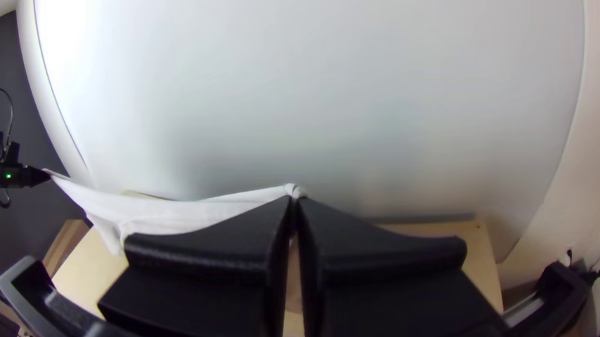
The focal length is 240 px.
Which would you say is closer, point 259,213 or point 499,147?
point 259,213

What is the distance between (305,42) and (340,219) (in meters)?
0.362

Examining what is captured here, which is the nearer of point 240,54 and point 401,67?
point 401,67

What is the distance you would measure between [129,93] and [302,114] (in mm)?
459

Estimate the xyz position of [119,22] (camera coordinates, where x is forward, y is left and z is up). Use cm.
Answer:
(37.3, 43.1, 33.0)

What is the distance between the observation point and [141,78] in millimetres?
456

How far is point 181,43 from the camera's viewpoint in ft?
1.285

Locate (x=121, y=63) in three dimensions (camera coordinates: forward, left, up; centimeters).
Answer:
(43.9, 44.9, 24.8)

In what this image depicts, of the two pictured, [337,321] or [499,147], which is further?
[499,147]

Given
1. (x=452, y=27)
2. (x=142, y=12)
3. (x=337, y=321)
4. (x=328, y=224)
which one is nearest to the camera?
(x=337, y=321)

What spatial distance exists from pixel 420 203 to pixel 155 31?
0.709m

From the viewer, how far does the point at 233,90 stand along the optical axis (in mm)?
439

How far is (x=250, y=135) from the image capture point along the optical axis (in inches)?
19.58

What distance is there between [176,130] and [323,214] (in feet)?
1.845

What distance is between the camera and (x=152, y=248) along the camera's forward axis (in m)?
0.038

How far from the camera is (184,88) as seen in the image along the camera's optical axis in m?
0.457

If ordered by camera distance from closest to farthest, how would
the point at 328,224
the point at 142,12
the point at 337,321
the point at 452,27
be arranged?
the point at 337,321, the point at 328,224, the point at 452,27, the point at 142,12

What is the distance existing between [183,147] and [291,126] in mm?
298

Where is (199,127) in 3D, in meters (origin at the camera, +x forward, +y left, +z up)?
(0.512, 0.229, 0.090)

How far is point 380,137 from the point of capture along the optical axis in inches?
17.26

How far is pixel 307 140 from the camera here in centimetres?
47.7

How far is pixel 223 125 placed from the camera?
0.497 metres

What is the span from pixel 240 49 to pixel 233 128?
17.4cm
